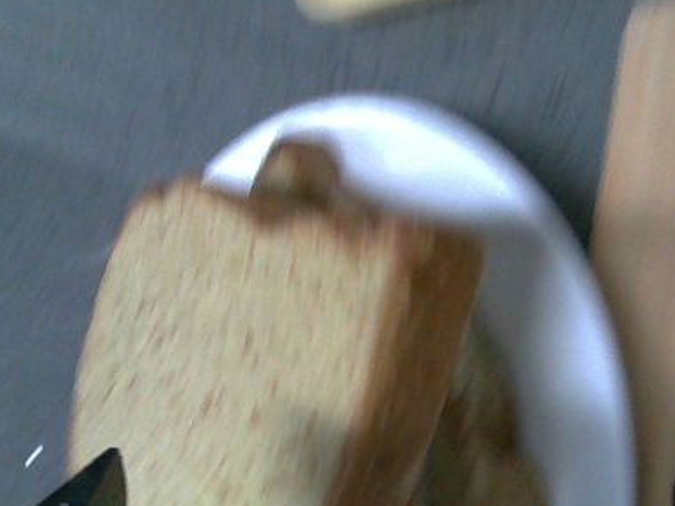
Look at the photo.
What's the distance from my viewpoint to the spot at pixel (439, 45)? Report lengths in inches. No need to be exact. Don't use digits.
Nine inches

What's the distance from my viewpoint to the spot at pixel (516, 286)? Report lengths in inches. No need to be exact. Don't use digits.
Seven inches

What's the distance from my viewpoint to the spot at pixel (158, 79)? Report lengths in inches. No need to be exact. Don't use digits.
Fourteen inches

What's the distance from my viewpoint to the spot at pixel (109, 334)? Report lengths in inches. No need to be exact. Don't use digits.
Eight inches

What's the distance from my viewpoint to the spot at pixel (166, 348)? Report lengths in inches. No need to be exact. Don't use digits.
Seven inches

